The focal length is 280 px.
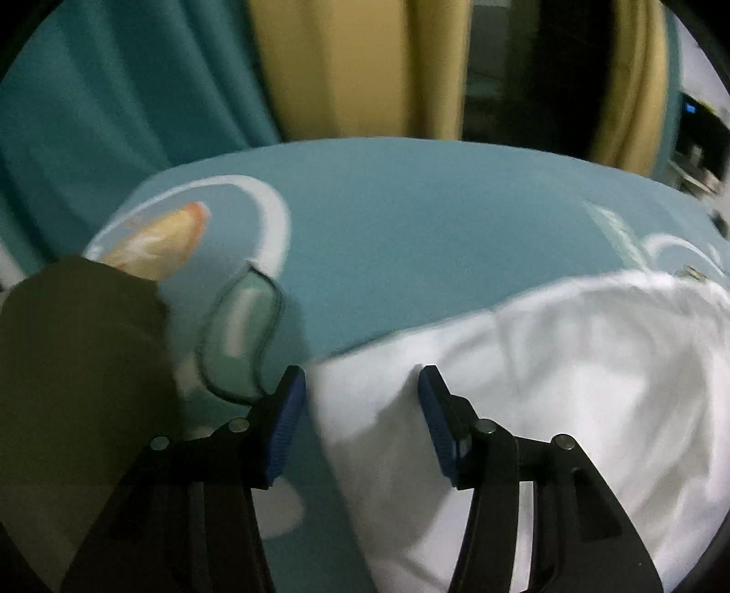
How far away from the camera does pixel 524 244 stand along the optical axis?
0.177 m

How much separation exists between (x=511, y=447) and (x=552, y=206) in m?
0.234

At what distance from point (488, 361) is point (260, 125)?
0.348 m

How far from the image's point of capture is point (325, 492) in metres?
0.096

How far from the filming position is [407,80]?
0.896 feet

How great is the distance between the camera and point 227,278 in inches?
6.64

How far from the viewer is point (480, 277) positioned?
0.160 meters

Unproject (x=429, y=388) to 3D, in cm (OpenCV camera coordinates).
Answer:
(2.6, 3.5, 10.4)

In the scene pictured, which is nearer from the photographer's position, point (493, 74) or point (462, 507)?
point (462, 507)

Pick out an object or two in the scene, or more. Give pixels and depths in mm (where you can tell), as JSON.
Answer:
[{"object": "olive sleeve", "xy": [78, 388]}, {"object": "shirt", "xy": [548, 388], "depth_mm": 113}]

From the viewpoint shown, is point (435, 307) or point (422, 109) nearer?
point (435, 307)

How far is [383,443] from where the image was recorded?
10.7 cm

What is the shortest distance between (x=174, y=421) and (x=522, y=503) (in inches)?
6.53

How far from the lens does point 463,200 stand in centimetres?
21.0

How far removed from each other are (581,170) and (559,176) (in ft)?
0.225

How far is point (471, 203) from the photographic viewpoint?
207mm

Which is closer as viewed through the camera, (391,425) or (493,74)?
(391,425)

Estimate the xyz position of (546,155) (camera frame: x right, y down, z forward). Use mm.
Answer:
(242, -187, 275)
